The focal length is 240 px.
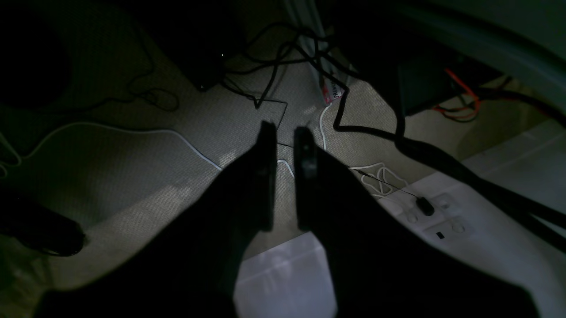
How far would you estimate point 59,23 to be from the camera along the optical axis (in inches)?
16.18

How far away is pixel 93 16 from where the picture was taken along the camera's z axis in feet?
1.371

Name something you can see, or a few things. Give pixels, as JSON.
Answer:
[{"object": "pale carpeted floor", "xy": [133, 177]}, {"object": "thin white cord", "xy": [146, 131]}]

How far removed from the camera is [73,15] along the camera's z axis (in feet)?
1.345

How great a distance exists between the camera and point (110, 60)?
468 millimetres

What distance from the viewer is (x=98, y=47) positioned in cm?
45.0
